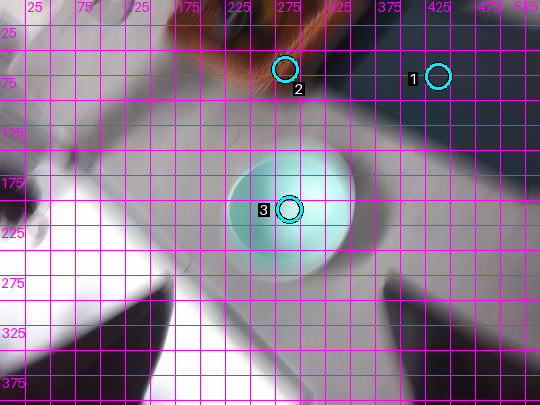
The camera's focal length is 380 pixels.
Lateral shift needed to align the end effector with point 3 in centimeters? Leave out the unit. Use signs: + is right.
1.3
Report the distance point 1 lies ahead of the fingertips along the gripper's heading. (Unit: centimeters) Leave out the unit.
30.7
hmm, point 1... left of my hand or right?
right
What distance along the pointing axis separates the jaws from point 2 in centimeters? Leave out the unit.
31.1
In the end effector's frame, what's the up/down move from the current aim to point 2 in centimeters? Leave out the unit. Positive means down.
-5.7
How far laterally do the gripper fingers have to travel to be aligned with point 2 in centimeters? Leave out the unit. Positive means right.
0.9
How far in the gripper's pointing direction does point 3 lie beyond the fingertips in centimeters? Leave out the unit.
25.8
